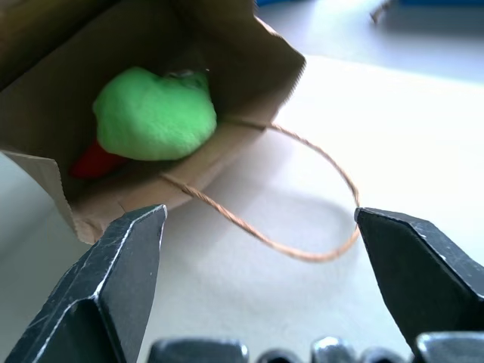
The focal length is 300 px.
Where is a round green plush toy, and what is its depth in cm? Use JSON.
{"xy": [155, 114], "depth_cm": 19.7}
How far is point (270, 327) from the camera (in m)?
0.158
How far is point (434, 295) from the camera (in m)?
0.066
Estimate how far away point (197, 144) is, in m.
0.203
